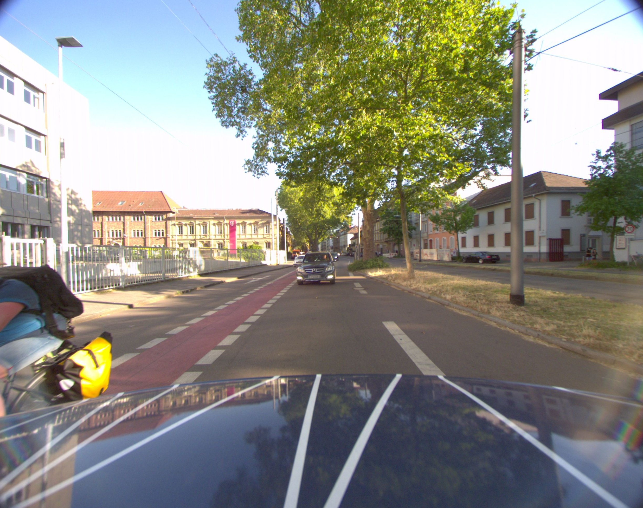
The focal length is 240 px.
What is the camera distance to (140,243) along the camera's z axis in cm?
5321

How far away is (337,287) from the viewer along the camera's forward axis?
10872mm

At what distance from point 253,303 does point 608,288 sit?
14.5m

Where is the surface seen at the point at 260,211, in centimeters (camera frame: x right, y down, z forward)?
(-1523, -1048, 5847)

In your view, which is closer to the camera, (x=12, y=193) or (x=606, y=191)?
(x=606, y=191)

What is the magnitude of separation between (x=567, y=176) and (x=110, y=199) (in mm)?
84780

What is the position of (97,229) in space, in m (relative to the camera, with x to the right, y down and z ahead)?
(-50.00, -5.42, 52.25)

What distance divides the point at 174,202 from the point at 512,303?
231ft

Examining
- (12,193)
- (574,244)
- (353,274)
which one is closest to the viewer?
(353,274)

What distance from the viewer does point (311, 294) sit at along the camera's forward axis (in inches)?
374

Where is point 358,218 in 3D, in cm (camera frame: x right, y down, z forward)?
(453, -435, 2964)

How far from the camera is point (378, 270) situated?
17.2 metres

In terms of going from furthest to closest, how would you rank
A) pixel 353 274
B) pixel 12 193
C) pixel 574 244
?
pixel 574 244, pixel 12 193, pixel 353 274

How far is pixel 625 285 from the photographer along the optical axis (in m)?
10.5

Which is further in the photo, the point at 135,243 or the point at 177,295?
the point at 135,243

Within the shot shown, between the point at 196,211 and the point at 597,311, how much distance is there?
2545 inches

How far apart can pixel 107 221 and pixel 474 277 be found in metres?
69.2

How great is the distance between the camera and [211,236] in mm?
54719

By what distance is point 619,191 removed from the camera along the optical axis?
53.8 feet

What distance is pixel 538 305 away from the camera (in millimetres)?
6178

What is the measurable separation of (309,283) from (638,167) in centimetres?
2416

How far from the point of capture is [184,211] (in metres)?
57.0
